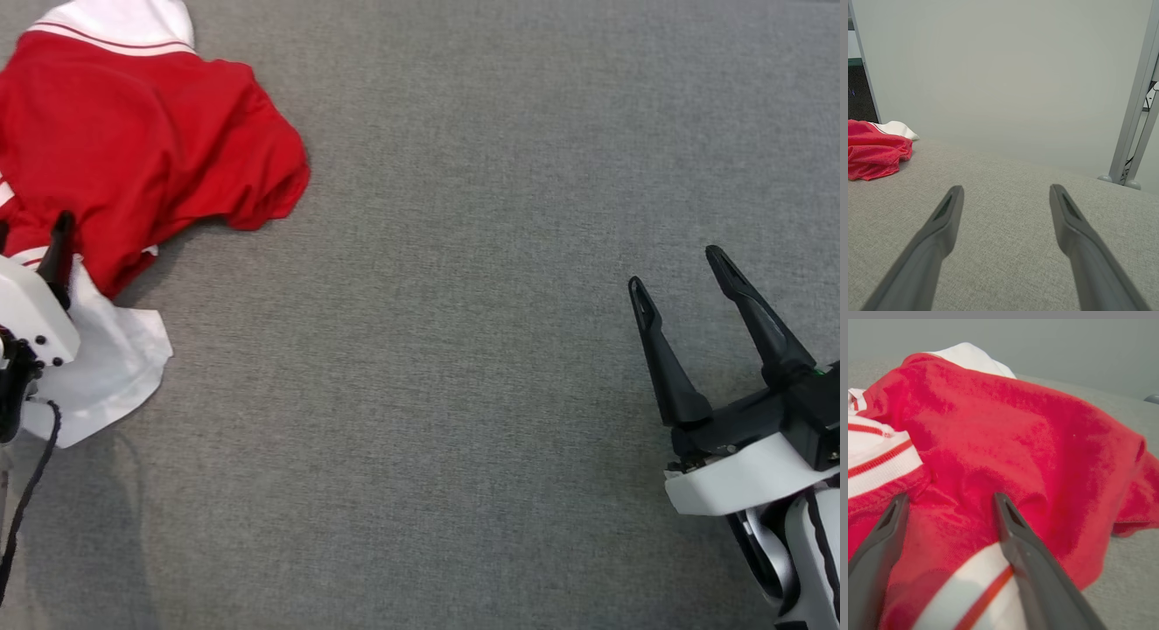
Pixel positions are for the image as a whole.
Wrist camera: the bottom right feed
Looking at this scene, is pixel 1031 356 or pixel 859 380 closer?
pixel 859 380

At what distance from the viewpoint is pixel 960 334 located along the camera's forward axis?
0.47m

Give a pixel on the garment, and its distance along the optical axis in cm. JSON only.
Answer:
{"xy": [1025, 436], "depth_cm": 13.7}

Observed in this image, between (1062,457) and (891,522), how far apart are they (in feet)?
0.33

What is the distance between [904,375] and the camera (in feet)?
0.50

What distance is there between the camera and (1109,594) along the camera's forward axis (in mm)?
152

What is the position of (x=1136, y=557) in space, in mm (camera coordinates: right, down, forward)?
(92, 58, 171)

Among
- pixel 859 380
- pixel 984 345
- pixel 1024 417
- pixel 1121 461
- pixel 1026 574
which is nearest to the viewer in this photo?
pixel 1026 574

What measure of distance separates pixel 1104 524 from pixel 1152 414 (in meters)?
0.25

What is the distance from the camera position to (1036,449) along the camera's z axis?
0.440 ft

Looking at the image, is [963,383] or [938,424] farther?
[963,383]

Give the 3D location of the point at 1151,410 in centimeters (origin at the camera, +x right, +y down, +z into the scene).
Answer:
(17.7, -7.8, 29.5)

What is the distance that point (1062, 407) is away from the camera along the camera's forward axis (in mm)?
144

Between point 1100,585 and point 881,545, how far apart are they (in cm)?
14.2

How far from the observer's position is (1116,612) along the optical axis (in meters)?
0.15

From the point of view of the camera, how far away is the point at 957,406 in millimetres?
139

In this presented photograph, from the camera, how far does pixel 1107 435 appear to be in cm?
12.0

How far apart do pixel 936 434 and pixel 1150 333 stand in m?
0.53
